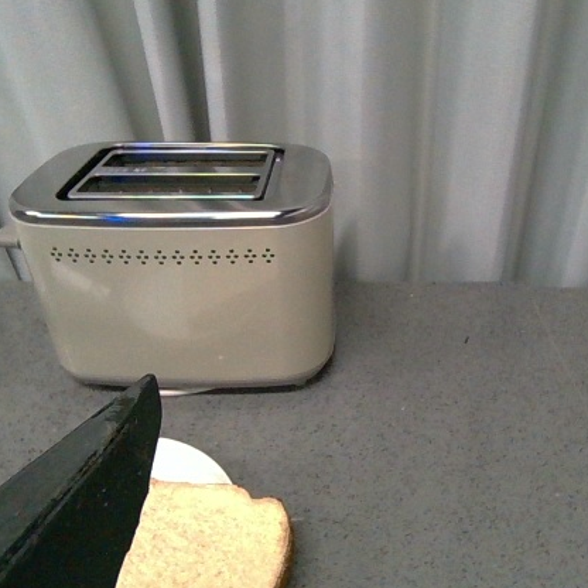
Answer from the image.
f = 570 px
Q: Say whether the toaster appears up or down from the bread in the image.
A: up
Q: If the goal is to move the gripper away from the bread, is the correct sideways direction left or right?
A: right
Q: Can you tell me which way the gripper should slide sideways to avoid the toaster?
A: right
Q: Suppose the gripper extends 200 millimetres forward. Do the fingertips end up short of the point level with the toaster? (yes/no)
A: yes
